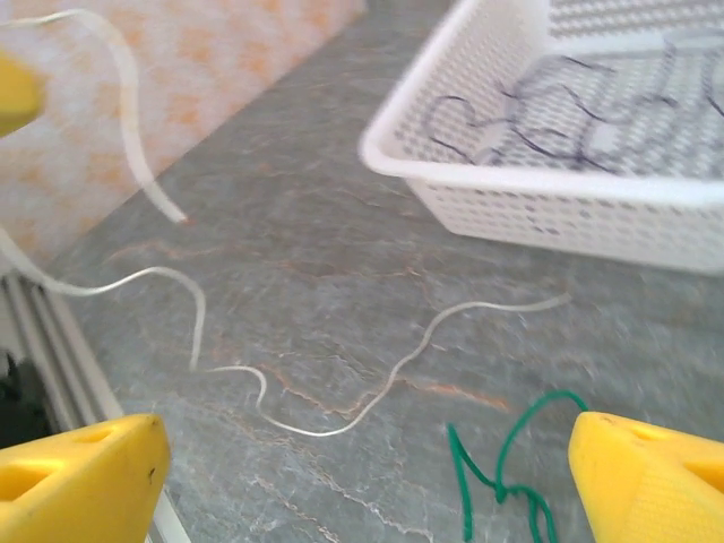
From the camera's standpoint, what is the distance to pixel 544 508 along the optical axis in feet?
0.748

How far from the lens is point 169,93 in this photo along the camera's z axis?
0.640 m

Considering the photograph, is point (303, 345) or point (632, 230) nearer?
point (632, 230)

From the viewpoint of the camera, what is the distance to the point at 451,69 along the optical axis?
370 millimetres

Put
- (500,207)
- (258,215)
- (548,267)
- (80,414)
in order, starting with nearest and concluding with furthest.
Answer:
(500,207)
(548,267)
(80,414)
(258,215)

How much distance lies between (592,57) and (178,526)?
54.5 cm

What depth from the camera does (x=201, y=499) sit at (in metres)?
0.297

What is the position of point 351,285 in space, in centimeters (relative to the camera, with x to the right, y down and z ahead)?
(-1.3, 1.5, 37.0)

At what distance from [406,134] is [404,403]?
19.3 cm

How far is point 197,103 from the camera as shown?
0.672 metres

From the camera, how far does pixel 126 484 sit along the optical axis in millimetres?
81

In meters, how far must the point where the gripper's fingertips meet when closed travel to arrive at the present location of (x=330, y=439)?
0.215

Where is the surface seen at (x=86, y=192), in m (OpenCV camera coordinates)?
(-0.395, -0.106, 0.618)

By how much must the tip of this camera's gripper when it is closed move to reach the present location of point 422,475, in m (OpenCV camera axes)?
(0.032, 0.087, 0.165)

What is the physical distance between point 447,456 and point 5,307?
0.573 m

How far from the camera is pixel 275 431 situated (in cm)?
31.0

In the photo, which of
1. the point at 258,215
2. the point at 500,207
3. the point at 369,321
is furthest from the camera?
the point at 258,215

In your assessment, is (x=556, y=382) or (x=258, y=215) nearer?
(x=556, y=382)

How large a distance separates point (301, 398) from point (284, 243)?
0.169 meters

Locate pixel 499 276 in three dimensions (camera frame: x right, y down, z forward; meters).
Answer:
(0.098, 0.006, 0.327)

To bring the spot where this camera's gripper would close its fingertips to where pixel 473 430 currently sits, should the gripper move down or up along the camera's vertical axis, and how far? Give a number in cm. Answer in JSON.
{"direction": "down", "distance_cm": 6.3}

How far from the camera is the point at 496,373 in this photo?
0.282 meters

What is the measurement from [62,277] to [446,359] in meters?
0.495

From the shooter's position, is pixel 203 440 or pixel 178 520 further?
pixel 203 440

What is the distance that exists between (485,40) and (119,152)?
514 millimetres

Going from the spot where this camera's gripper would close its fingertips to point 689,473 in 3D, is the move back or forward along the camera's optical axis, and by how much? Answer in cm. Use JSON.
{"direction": "back", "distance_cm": 2.7}

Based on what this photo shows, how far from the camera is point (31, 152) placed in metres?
0.558
